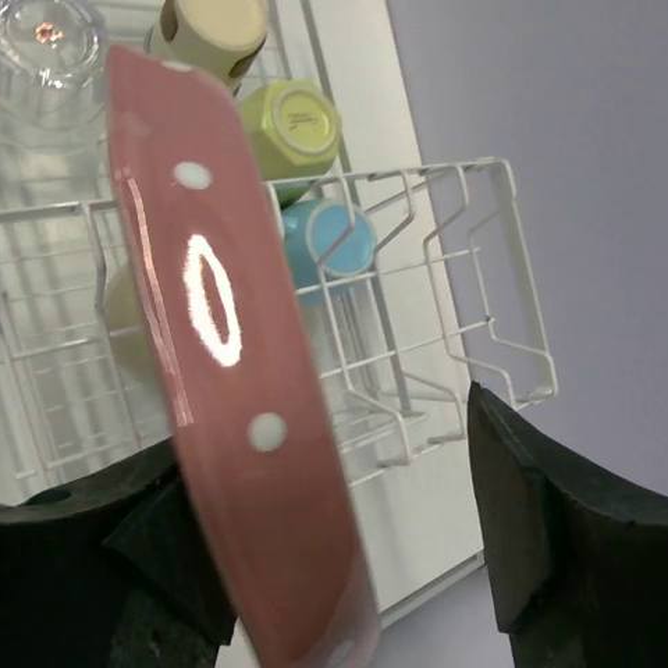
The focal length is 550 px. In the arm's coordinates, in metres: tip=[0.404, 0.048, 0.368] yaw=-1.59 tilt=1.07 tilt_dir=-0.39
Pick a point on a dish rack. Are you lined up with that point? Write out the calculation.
Dish rack: at (41, 416)
Spot straight below the gripper: (144, 383)
Offset right in the picture ≈ -0.070 m
Offset up in the picture ≈ -0.025 m
Picture right, in the arm's axes = (cos(yaw), sin(yaw)) = (cos(-1.59), sin(-1.59)) = (-0.019, -1.000)
Picture up, in the arm's axes = (-sin(yaw), cos(yaw)) = (1.000, -0.019)
Move = offset right × picture right + offset up × picture up = -0.070 × (-0.019, -1.000) + (-0.025) × (1.000, -0.019) = (-0.024, 0.070) m
Goal = tip + move = (0.404, 0.048) + (-0.024, 0.070) = (0.380, 0.118) m
Distance to move = √((-0.024)² + 0.070²) = 0.074 m
Lined up (within 0.02 m)? 0.074 ≥ 0.02, so no
